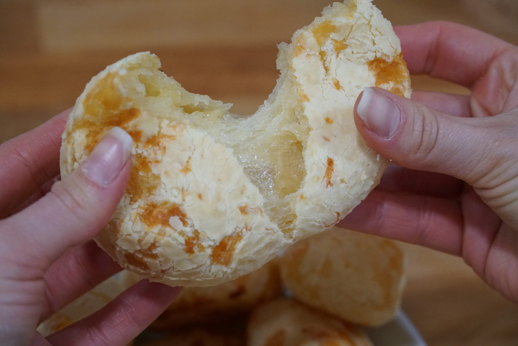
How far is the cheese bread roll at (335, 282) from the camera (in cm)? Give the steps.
Edges: (280, 275), (404, 275)
Actual size ≈ 6.2 cm
Apparent size = 404 − 280 = 124 px
Focal length ≈ 1590 px
Distance from the camera = focal length × actual size / apparent size = 1590 × 6.2 / 124 = 79.5 cm
